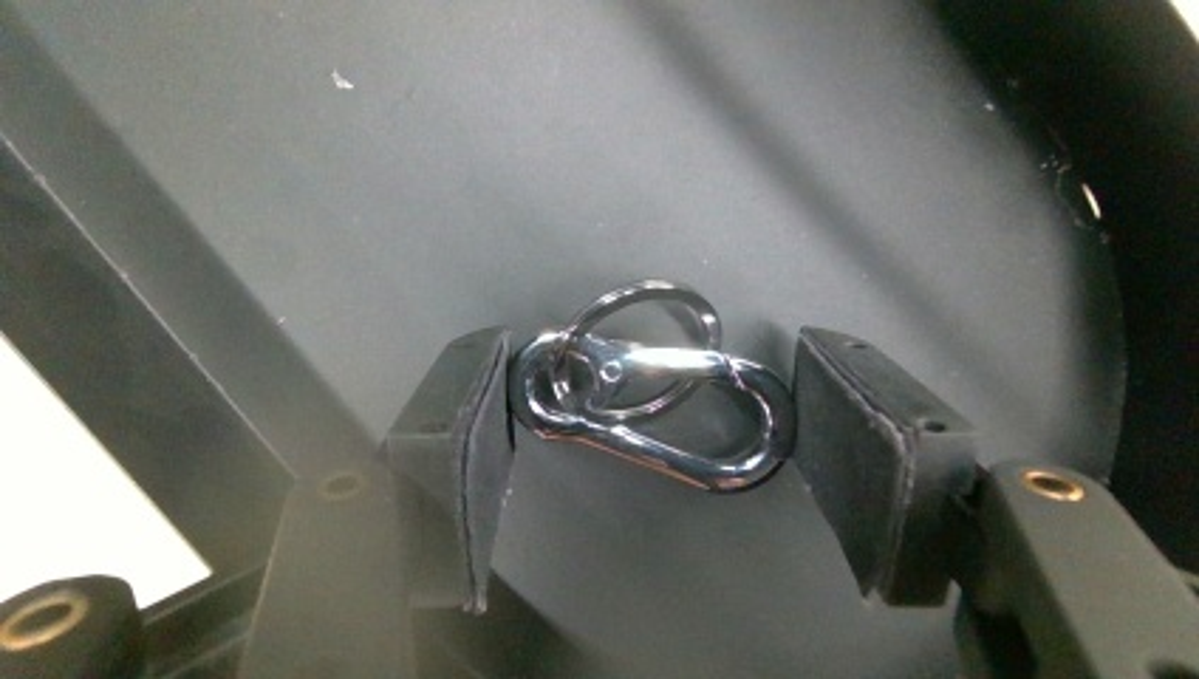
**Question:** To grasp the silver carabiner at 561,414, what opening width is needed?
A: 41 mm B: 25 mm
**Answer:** A

